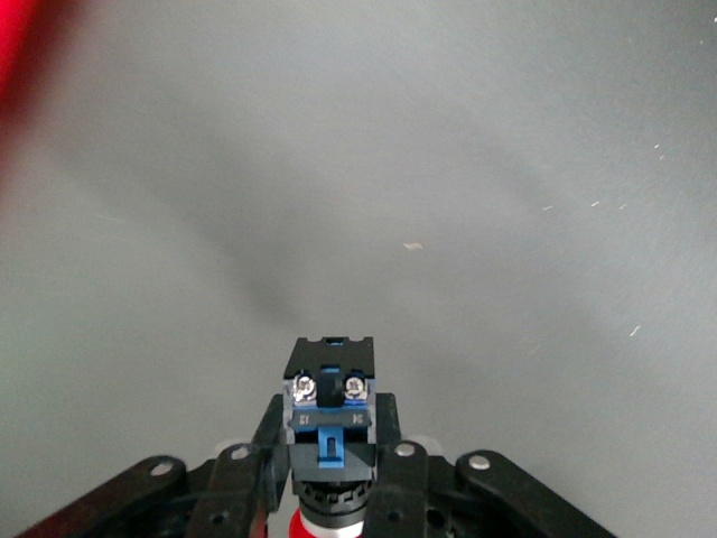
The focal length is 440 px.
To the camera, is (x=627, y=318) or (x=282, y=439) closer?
(x=282, y=439)

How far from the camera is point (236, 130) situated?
26.5cm

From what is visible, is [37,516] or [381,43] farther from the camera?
[37,516]

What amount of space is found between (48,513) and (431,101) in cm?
52.0

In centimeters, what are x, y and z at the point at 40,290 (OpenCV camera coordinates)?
(-25.1, 1.3, 33.6)

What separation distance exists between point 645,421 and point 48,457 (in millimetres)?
498

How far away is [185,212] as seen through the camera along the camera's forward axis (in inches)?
11.44

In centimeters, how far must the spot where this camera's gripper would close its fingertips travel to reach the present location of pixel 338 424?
4.5

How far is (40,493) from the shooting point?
0.421 m

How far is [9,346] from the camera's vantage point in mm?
362

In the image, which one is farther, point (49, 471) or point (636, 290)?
point (49, 471)

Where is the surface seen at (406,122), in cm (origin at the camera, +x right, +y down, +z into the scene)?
(2.5, -8.6, 24.6)

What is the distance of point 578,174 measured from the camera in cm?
23.9

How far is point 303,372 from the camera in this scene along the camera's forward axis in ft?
0.457

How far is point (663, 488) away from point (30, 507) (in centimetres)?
56.1

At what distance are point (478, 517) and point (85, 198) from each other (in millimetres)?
316

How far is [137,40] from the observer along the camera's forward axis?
0.842ft

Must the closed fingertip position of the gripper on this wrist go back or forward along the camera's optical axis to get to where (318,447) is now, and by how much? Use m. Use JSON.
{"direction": "back", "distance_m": 0.039}

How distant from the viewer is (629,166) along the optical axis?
233mm

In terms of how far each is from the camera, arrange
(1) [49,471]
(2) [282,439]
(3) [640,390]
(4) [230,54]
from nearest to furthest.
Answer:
(2) [282,439] < (4) [230,54] < (3) [640,390] < (1) [49,471]

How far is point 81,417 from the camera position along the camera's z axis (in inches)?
14.80

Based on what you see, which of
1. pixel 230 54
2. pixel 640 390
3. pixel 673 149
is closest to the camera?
pixel 673 149

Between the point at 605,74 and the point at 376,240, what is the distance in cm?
15.1

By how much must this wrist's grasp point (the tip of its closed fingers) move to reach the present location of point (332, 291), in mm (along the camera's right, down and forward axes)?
(-10, -50, 127)

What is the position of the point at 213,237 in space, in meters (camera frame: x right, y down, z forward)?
(-0.100, -0.025, 0.293)

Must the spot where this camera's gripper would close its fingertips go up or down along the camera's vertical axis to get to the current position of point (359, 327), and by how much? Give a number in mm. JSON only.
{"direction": "up", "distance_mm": 25}

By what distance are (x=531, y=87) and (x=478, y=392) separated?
7.59 inches
